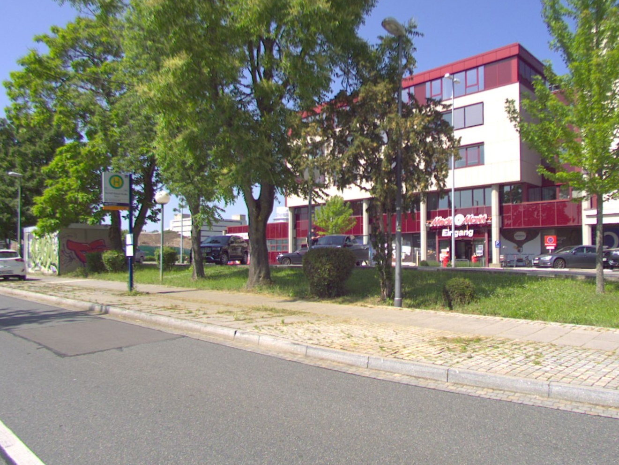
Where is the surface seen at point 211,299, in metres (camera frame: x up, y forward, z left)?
(-1.74, 12.75, 2.58)

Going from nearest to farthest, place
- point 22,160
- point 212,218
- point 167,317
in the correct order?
point 167,317 → point 212,218 → point 22,160

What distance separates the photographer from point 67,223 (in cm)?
2639

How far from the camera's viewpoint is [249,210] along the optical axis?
14381 mm

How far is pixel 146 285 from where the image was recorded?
18.5 meters

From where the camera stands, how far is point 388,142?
34.8ft

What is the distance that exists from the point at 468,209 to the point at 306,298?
111ft

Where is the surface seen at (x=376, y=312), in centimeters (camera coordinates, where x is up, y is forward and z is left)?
(-156, 927, -135)

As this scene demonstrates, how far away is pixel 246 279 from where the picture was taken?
1705 centimetres

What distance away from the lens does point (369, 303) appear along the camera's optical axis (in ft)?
34.9

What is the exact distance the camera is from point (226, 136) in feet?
50.9

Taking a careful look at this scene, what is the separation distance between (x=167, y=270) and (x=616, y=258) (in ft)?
70.3

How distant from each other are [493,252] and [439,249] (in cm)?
614

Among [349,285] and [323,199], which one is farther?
[323,199]

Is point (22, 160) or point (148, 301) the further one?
point (22, 160)

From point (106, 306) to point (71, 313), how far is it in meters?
0.81

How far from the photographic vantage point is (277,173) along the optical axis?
14345 millimetres

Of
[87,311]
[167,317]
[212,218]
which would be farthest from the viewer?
[212,218]

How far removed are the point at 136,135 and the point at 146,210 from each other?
25.9ft

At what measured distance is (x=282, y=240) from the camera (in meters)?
62.0

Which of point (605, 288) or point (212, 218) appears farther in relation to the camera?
point (212, 218)

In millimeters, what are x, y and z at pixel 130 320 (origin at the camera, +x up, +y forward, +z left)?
(-1728, 9807, 3574)

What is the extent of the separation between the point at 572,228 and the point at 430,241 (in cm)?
1325
